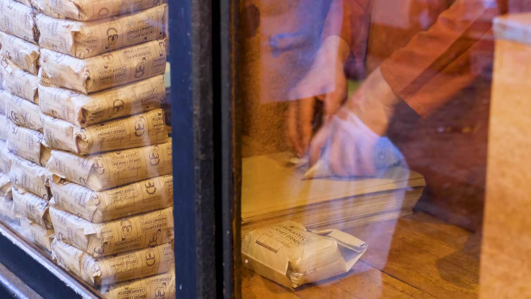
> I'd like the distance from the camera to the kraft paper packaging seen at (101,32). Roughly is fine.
Approximately 112 centimeters
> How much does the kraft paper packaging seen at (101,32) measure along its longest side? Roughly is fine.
Approximately 15 centimeters
